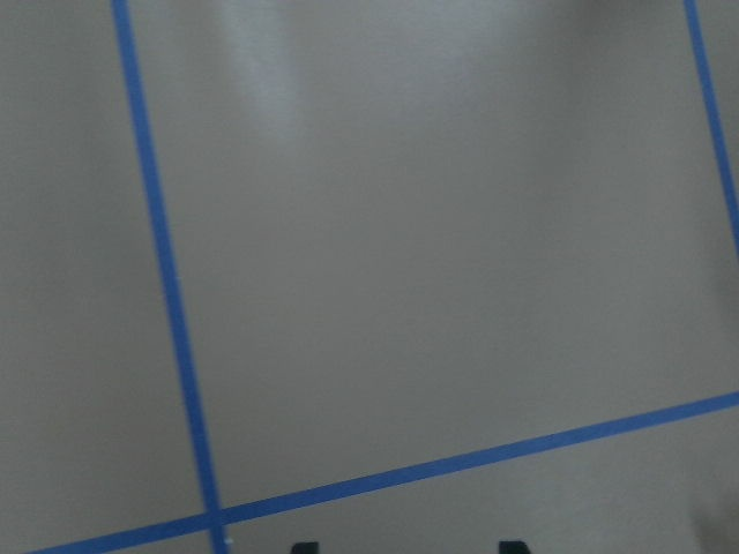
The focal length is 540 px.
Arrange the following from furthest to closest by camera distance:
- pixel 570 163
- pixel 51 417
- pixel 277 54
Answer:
pixel 570 163 > pixel 277 54 > pixel 51 417

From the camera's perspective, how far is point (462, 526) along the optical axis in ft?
1.15

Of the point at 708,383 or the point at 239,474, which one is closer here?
the point at 239,474

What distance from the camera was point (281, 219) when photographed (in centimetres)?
34.3

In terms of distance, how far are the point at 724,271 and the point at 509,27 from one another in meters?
0.23

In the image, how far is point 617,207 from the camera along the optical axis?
14.93 inches

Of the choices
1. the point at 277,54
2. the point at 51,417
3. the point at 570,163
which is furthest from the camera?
the point at 570,163

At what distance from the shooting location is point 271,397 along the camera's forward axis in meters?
0.34

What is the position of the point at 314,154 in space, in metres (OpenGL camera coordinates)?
(-0.036, 0.081, -0.348)

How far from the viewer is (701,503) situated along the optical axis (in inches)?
14.83

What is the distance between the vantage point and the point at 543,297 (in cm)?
36.7

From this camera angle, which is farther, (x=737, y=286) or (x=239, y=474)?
(x=737, y=286)

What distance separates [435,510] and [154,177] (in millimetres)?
278

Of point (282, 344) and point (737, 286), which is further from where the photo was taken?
point (737, 286)

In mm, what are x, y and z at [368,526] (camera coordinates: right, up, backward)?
(0, -158, -342)

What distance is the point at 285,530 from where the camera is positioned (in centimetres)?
33.4

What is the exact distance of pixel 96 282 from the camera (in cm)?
32.5

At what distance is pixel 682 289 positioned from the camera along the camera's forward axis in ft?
1.26

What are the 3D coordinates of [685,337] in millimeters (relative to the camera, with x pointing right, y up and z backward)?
(225, -42, -382)

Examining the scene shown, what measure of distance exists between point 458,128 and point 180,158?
183 mm

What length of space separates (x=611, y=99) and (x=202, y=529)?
1.303 ft

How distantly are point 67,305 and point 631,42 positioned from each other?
0.42m

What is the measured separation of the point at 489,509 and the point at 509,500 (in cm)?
1.5
